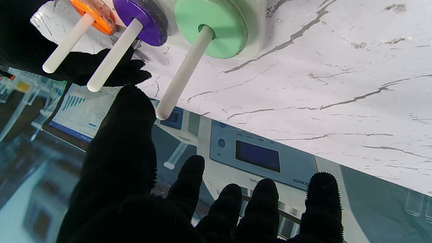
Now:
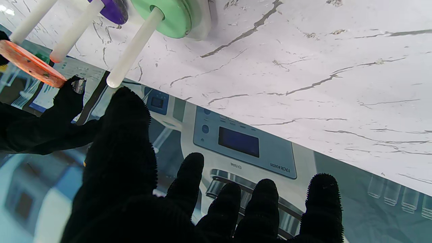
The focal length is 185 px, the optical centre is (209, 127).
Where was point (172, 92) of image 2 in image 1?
[189, 107]
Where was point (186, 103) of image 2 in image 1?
[201, 117]
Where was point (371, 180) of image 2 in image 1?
[408, 196]
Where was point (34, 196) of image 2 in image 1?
[52, 214]
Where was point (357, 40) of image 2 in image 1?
[420, 49]
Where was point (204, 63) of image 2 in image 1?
[227, 79]
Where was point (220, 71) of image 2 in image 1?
[244, 86]
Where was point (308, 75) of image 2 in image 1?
[350, 88]
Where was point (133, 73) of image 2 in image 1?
[149, 89]
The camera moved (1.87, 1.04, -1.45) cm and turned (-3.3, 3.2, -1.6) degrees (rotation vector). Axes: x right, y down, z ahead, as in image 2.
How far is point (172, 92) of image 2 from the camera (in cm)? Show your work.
In image 1: (189, 107)
Lens distortion: small
With the camera's turn undone = (189, 107) rotated by (3.3, -3.2, 1.6) degrees = (179, 95)
Parallax in x = 179 - 172 = 7 px, too small to triangulate
Depth by eye ~ 41.7 cm
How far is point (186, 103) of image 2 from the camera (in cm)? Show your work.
In image 1: (201, 117)
Lens distortion: small
With the camera's turn undone = (201, 117) rotated by (3.3, -3.2, 1.6) degrees = (191, 106)
Parallax in x = 191 - 186 = 5 px, too small to triangulate
Depth by eye ~ 64.7 cm
